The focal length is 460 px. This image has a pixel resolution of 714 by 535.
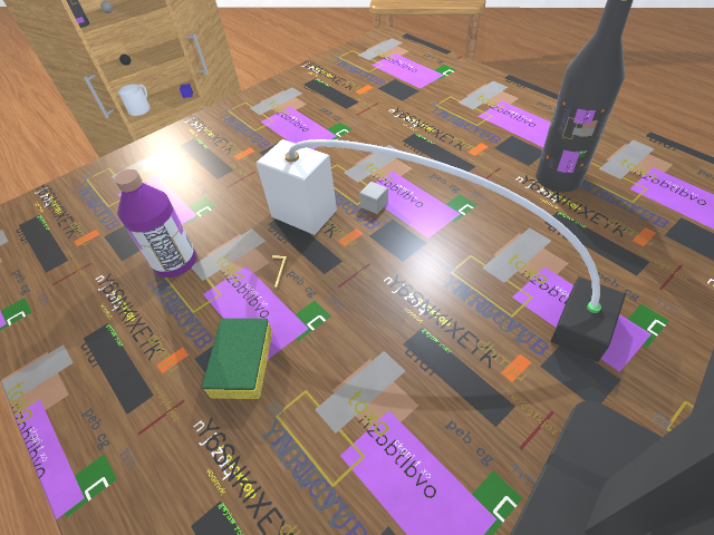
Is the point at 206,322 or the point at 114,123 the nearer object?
the point at 206,322

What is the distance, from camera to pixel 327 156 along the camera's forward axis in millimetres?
677

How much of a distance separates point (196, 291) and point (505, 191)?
450 millimetres

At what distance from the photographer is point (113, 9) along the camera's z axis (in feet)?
5.56

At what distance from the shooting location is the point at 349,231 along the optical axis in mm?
735

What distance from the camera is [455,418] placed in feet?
1.75

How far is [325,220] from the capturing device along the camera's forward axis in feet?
2.44

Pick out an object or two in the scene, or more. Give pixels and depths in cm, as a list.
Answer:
- block [374, 197]: 73.2 cm
- sponge [238, 359]: 56.4 cm
- bottle [154, 225]: 62.0 cm

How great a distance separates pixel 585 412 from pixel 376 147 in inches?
15.14

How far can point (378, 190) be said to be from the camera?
0.74m

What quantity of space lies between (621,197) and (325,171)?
47.9cm

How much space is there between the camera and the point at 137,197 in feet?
1.97

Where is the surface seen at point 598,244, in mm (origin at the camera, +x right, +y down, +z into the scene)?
(359, -34, 683)

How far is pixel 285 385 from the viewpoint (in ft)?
1.88

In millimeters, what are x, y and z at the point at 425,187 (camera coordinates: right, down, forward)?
(118, -137, 788)

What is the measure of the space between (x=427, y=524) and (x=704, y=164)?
74.5 cm

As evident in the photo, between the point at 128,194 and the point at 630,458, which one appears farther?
the point at 128,194
